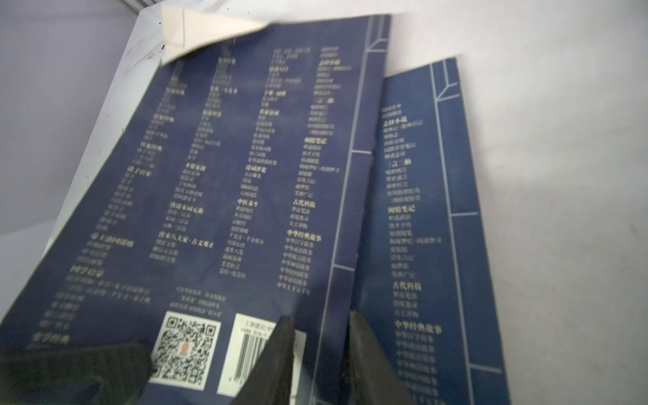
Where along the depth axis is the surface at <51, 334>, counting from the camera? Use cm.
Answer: 10.0 cm
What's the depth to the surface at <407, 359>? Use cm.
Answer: 8.8 cm
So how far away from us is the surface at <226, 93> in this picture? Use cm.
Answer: 13.8 cm
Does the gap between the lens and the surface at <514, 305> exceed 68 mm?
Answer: Yes
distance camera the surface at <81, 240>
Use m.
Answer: 0.118 m
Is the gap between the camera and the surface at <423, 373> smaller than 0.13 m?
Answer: Yes
